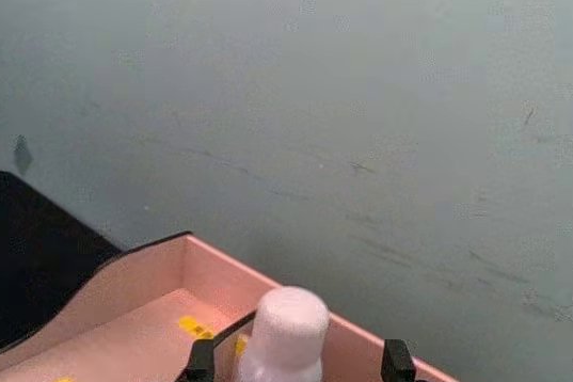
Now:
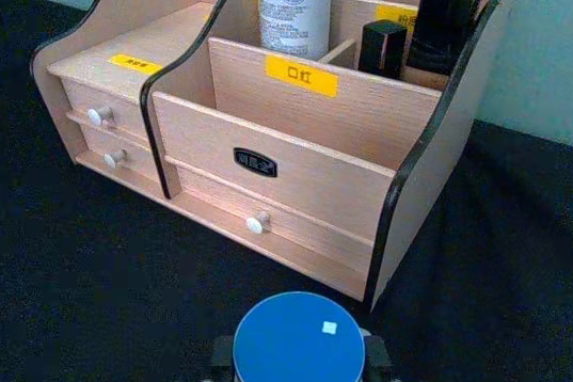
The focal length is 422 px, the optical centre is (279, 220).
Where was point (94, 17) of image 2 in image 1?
[47, 328]
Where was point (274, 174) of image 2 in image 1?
out of view
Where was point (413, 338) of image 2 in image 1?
out of view
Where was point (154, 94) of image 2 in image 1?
out of view
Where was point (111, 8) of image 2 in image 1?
[73, 313]
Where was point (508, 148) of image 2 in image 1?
out of view
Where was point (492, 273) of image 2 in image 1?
out of view
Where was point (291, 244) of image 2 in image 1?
out of view
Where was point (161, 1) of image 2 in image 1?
[134, 295]
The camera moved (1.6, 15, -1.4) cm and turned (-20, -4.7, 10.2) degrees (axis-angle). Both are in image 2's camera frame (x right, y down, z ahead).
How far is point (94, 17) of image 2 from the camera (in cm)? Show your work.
In image 1: (47, 328)
Lens distortion: small
With the camera's turn undone = (47, 328) rotated by (20, 4.7, -10.2) degrees = (107, 211)
Shift in y = 211 - 17 = 194 px
Pixels from centre = 211 - 220 = -9 px
Depth = (focal length * move down - pixels from centre * move ahead) / shift = (422 * 15 - (-9) * (-1.4)) / 194 = (6330 - 12.6) / 194 = 6317.4 / 194 = 32.6 cm
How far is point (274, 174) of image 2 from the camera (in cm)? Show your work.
In image 1: out of view, so can't triangulate
Estimated depth ~ 23.7 cm
